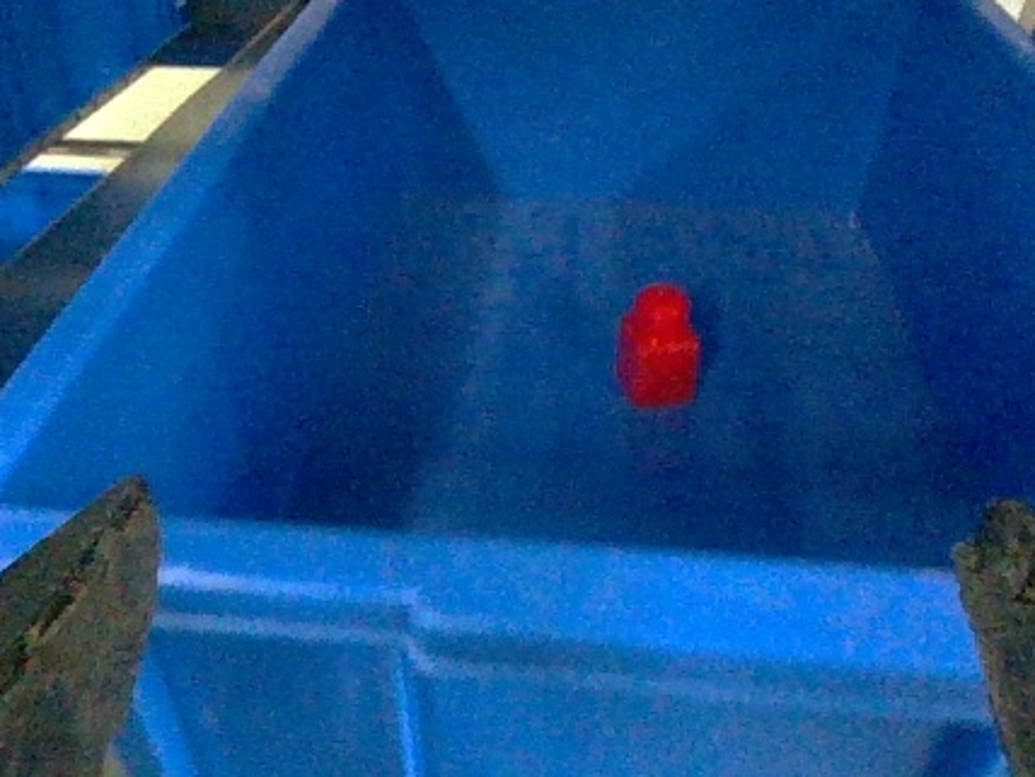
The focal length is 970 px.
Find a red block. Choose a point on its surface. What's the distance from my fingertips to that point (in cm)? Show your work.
Where the fingertips would meet: at (559, 515), depth: about 10.1 cm
Red block: at (661, 344), depth: about 47.2 cm
Ahead = object depth - fingertip depth = 47.2 - 10.1 = 37.1 cm
Right of the fingertips: about 8.3 cm
Down from the fingertips: about 0.1 cm
Total distance = sqrt(ahead^2 + right^2 + down^2) = sqrt(37.1^2 + 8.3^2 + 0.1^2) = 38.0 cm
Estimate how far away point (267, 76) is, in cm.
42.4
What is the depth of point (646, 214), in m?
0.66
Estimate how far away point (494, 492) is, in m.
0.45
